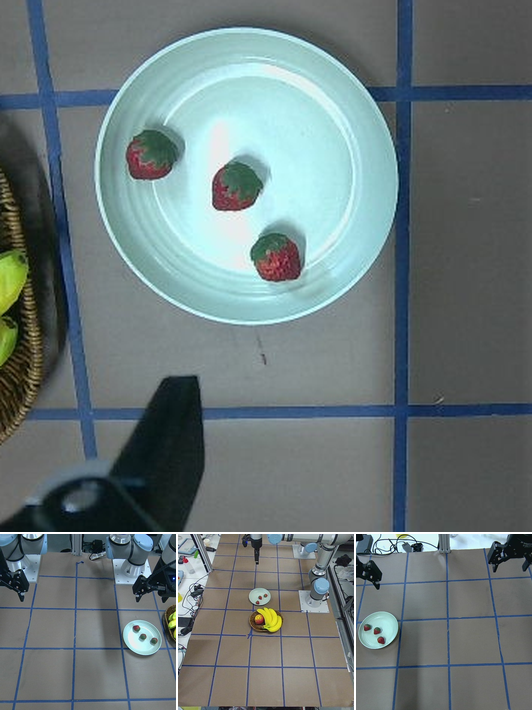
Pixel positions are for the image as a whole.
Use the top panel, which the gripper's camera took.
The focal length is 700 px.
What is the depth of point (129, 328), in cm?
50.5
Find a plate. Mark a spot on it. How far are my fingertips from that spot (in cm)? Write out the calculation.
Where the fingertips would meet: at (410, 388), depth: about 15.9 cm
Plate: at (319, 102), depth: about 45.4 cm
Forward = object depth - fingertip depth = 45.4 - 15.9 = 29.5 cm
Right of the fingertips: about -3.8 cm
Down from the fingertips: about -11.4 cm
Distance = sqrt(forward^2 + right^2 + down^2) = sqrt(29.5^2 + (-3.8)^2 + (-11.4)^2) = 31.9 cm
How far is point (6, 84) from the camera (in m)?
0.46
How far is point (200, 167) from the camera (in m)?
0.47
